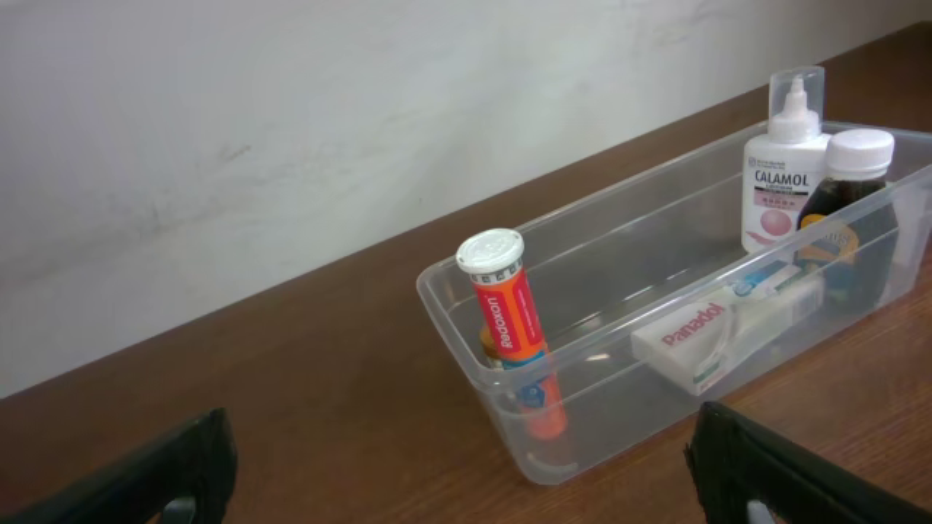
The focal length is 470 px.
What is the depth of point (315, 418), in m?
0.372
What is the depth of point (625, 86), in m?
0.665
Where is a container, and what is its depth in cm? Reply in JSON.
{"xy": [632, 252], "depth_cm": 36.4}
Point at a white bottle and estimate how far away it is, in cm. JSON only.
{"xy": [784, 153], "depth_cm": 32.6}
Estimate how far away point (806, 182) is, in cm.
32.4
